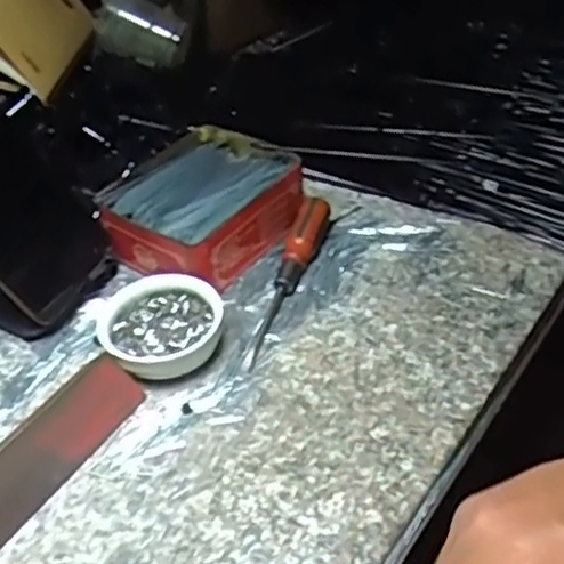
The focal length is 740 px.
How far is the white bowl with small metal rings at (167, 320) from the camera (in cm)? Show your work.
Opposite edges: (95, 326), (223, 326)
Actual span ≈ 7.7 cm
Apparent span = 223 - 95 = 128 px
Distance = focal length × actual span / apparent span = 740 × 7.7 / 128 = 44.5 cm
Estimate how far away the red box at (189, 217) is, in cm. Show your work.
Opposite edges: (98, 200), (303, 200)
Actual span ≈ 14.4 cm
Apparent span = 303 - 98 = 205 px
Distance = focal length × actual span / apparent span = 740 × 14.4 / 205 = 52.0 cm
